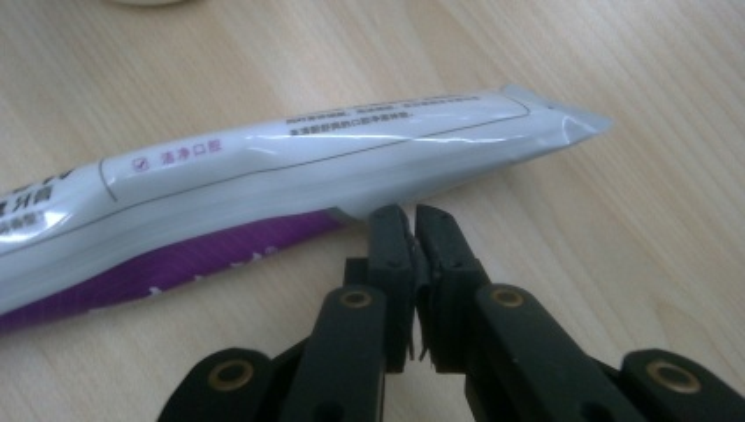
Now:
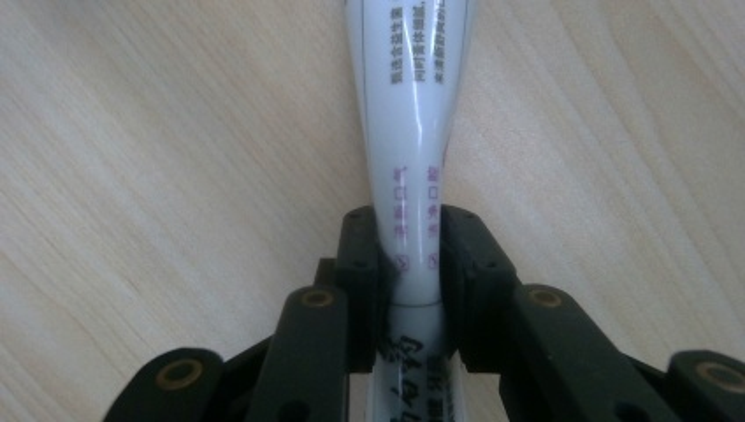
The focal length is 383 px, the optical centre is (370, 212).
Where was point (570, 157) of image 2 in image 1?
[488, 235]
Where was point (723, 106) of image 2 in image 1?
[599, 199]
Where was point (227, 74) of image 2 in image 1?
hidden
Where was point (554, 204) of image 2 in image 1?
hidden
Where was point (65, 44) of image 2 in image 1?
[35, 117]
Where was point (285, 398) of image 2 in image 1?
on the gripper
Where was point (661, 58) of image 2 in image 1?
[549, 160]
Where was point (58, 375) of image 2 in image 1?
out of view
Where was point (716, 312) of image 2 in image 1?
hidden
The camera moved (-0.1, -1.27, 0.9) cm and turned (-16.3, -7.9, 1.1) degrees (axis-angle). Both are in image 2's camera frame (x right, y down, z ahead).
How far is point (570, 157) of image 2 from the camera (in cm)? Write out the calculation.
Match in image 1: (488, 235)
Lens distortion: small
Corrected for the turn = (488, 235) rotated by (16.3, 7.9, -1.1) degrees = (552, 120)
Shift in y = 120 - 157 = -37 px
Pixels from centre = 120 - 212 = -92 px
Depth = (focal length * move down - pixels from centre * move ahead) / shift = (383 * (-1.27) - (-92) * 0.9) / (-37) = (-486.41 - (-82.8)) / (-37) = -403.61 / (-37) = 10.9 cm
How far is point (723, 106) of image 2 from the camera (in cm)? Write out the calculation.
Match in image 1: (599, 199)
Lens distortion: small
Corrected for the turn = (599, 199) rotated by (16.3, 7.9, -1.1) degrees = (693, 72)
Shift in y = 72 - 106 = -34 px
Pixels from centre = 72 - 212 = -140 px
Depth = (focal length * move down - pixels from centre * move ahead) / shift = (383 * (-1.27) - (-140) * 0.9) / (-34) = (-486.41 - (-126)) / (-34) = -360.41 / (-34) = 10.6 cm
